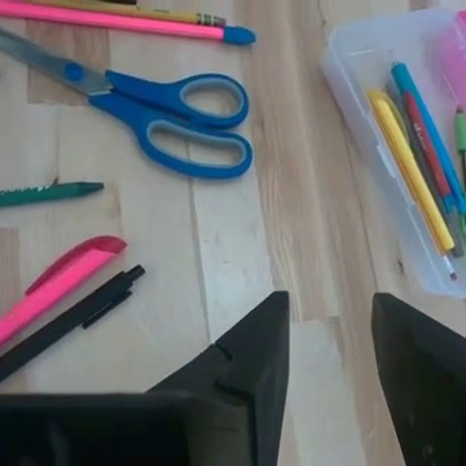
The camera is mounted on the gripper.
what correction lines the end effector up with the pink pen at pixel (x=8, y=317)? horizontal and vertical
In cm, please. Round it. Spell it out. left fifteen centimetres, down six centimetres
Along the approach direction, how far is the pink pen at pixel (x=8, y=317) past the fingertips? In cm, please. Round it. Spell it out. nine centimetres
